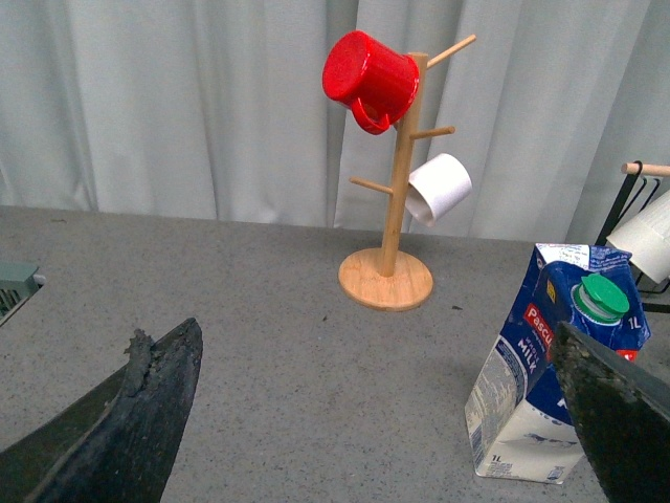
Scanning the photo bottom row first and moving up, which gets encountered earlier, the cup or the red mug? The cup.
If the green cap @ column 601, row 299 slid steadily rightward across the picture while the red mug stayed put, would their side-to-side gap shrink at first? No.
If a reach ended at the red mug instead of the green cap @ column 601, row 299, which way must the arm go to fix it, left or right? Right.
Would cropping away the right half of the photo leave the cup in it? No.
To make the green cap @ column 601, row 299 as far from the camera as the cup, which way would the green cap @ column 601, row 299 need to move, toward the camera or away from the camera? Away from the camera.
